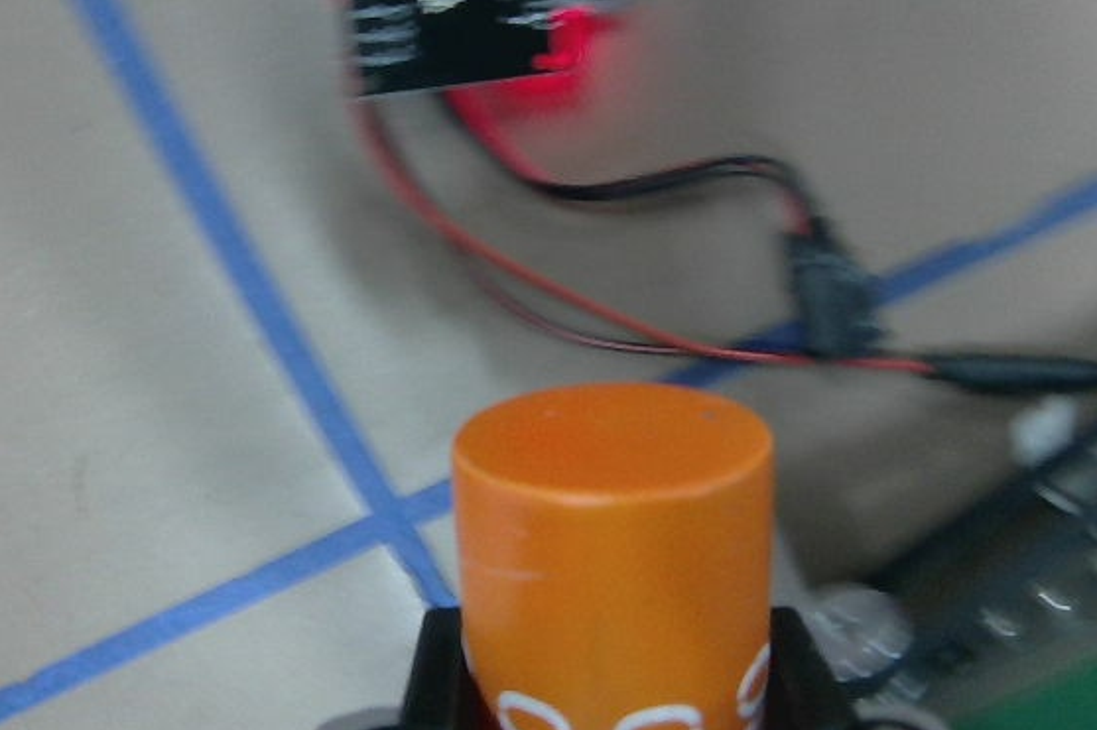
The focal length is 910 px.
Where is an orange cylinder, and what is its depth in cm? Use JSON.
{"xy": [617, 575], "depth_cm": 11.2}
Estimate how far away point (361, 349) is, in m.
0.254
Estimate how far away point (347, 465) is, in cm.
26.3
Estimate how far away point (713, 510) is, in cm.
11.3
